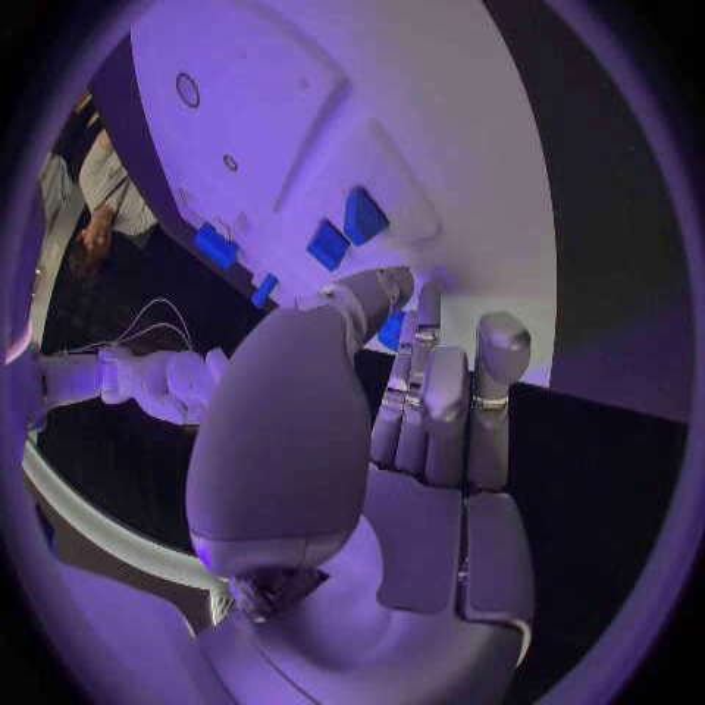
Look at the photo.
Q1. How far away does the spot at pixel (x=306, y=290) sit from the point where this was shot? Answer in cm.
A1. Approx. 24.8 centimetres

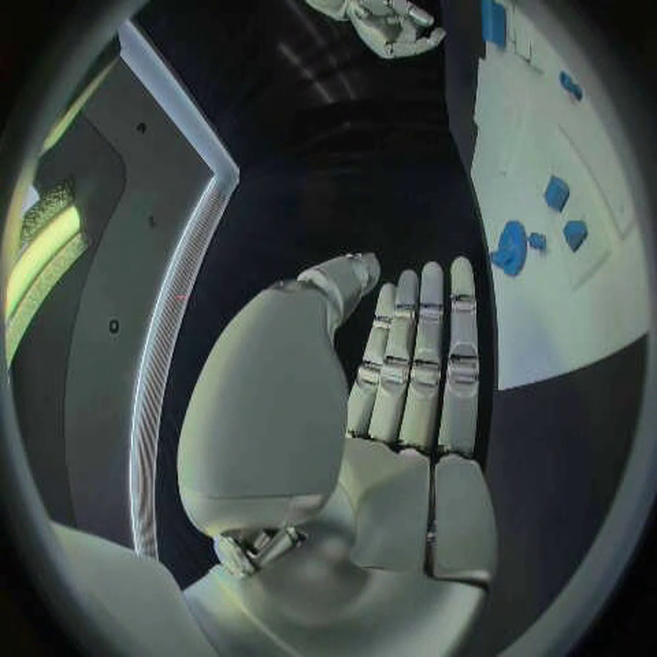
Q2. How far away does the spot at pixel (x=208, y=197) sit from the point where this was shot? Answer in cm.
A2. Approx. 119.2 centimetres

